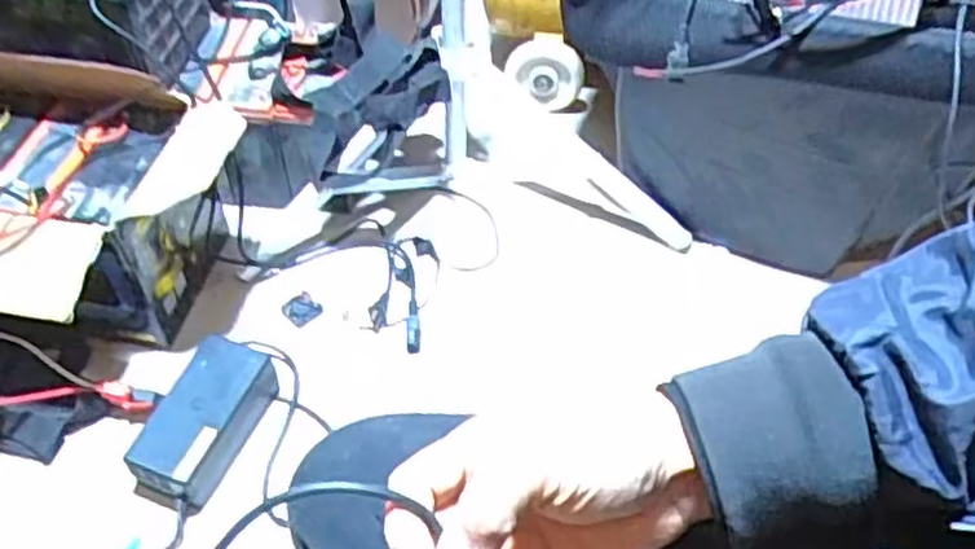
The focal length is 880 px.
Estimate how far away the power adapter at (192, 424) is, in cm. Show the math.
Edge pixels: (251, 347), (151, 499)
Real size ≈ 19.3 cm
Apparent size = √((251 - 151)² + (499 - 347)²) = 182 px
Distance from the camera = focal length · real size / apparent size = 880 · 19.3 / 182 = 93.3 cm
